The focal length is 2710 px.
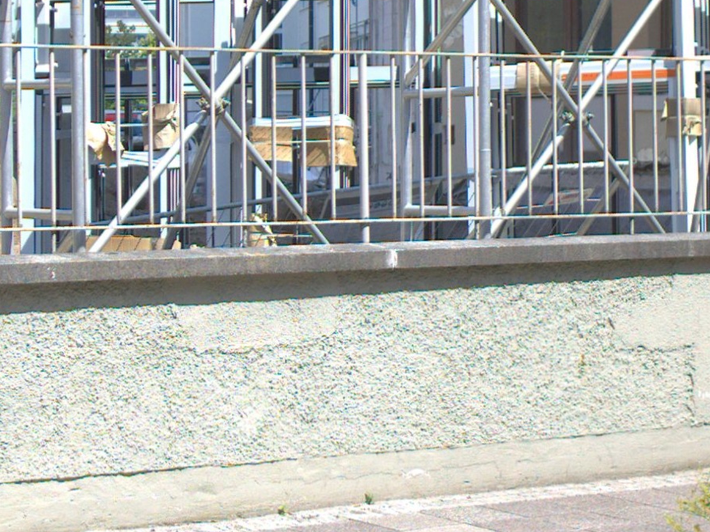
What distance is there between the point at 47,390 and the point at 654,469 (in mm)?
2889

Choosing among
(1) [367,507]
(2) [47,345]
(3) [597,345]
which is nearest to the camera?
(2) [47,345]

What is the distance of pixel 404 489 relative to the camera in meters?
10.4

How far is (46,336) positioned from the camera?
944cm

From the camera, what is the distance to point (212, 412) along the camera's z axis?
983cm

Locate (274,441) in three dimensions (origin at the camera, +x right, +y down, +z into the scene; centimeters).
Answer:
(-30, 64, 999)

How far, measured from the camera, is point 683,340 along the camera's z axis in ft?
36.7

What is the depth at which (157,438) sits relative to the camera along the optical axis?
9.72m

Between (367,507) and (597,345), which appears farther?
(597,345)

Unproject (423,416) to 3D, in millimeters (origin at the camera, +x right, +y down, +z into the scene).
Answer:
(261, 571, 10413)

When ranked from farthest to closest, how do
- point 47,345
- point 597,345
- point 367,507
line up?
point 597,345, point 367,507, point 47,345

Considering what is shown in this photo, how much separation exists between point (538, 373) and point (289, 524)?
51.9 inches

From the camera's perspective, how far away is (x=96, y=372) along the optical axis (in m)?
9.55

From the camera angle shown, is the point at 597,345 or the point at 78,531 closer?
the point at 78,531

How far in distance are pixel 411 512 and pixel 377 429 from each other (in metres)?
0.34

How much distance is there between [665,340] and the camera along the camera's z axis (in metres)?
11.1

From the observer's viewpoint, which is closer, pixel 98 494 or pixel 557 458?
pixel 98 494

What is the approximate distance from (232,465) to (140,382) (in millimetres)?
505

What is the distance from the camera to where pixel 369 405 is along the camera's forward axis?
33.6ft

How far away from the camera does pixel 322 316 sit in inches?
398

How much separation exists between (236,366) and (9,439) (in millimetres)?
966

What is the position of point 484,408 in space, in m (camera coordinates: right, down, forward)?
(0.50, 0.55, 10.57)

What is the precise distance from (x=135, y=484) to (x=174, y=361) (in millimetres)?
466
